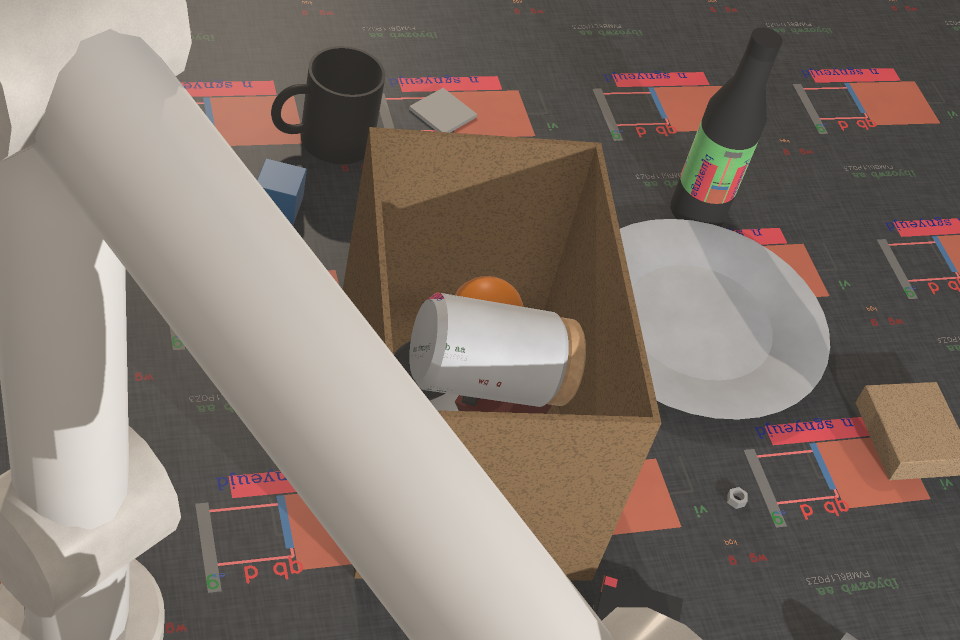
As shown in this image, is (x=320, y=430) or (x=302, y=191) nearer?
(x=320, y=430)

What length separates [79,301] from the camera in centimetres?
83.7

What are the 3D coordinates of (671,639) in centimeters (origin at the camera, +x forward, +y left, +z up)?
(69.1, -8.7, -14.4)

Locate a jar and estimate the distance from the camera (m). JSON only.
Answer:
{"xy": [496, 351], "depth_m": 1.154}

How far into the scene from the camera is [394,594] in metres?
0.685

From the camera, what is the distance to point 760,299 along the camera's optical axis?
1.529 metres

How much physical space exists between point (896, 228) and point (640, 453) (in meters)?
0.630

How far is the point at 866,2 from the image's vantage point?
1.917 meters

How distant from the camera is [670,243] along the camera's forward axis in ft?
5.085

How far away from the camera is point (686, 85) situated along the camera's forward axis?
5.714 feet

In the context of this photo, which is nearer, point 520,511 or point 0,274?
point 0,274

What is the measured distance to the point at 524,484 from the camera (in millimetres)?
1161

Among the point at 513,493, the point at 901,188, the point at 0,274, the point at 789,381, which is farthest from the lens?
the point at 901,188

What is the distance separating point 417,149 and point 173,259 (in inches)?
24.12

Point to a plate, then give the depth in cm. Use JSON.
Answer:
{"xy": [723, 320], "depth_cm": 150.1}

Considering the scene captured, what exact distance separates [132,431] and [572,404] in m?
0.444

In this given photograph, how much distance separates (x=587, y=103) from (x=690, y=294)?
0.949 ft

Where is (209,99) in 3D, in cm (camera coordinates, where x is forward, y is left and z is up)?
(158.4, 28.1, 22.9)

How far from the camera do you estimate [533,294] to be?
4.742ft
